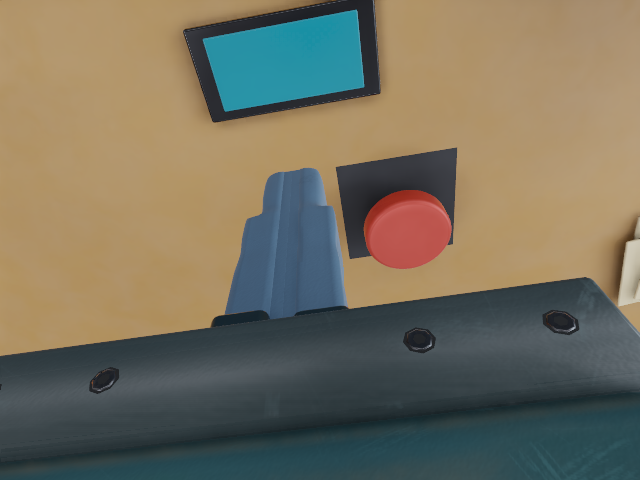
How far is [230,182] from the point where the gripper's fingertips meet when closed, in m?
0.23

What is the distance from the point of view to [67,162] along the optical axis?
13.78 inches

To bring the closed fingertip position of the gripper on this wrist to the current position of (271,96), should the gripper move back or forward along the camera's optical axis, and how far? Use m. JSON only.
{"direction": "forward", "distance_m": 0.161}

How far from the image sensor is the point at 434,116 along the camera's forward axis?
0.33 metres

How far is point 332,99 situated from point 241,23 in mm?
86

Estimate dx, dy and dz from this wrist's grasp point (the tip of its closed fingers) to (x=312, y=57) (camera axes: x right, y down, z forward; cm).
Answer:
(0.3, -12.0, 14.5)

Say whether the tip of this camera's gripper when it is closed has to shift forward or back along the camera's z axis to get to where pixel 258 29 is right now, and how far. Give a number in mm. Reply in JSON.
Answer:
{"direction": "forward", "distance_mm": 133}

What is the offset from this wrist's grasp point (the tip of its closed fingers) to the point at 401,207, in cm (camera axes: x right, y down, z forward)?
(7.7, -0.9, 17.7)

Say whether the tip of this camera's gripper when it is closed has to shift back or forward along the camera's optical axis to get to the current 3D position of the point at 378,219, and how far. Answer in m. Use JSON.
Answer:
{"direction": "forward", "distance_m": 0.183}

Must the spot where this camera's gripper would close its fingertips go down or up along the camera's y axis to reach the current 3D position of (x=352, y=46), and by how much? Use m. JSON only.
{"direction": "up", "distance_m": 0.126}

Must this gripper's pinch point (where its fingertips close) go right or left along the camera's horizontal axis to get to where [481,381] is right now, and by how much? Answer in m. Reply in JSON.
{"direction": "right", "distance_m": 0.030}

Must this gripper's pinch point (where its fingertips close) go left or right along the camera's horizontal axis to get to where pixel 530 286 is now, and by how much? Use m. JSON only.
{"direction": "right", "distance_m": 0.043}

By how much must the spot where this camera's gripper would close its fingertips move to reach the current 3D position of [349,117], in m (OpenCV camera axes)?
(0.034, -0.086, 0.182)

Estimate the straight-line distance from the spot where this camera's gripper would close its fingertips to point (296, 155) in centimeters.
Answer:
20.9

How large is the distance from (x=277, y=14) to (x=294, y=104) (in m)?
0.06

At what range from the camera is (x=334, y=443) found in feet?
0.16

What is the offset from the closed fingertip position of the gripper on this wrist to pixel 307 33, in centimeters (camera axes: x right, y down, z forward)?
(0.0, -13.3, 13.6)

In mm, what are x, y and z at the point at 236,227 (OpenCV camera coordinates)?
(-84, -13, 396)

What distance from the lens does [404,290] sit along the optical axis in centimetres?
45.3

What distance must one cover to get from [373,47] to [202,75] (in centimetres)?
13.2
